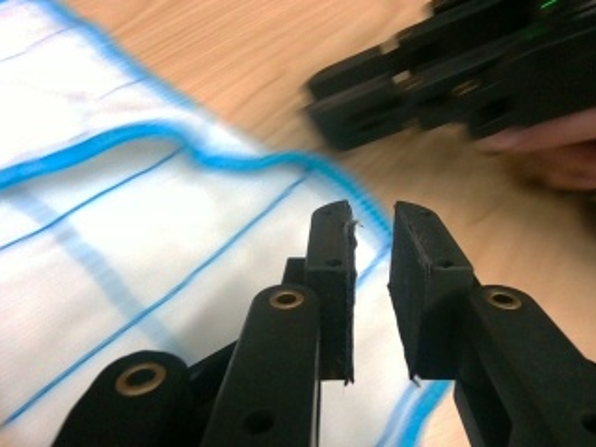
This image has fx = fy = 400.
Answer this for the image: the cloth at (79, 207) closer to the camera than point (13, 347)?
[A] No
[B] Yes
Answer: [A] No
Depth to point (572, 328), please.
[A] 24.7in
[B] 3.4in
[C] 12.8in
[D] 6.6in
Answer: [D] 6.6in
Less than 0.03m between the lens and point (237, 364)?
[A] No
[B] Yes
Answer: [A] No
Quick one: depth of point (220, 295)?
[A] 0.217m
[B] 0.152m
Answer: [B] 0.152m
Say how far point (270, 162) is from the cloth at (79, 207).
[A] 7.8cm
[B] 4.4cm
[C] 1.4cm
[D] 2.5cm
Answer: [A] 7.8cm
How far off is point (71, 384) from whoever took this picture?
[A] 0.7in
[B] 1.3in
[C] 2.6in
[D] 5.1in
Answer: [D] 5.1in
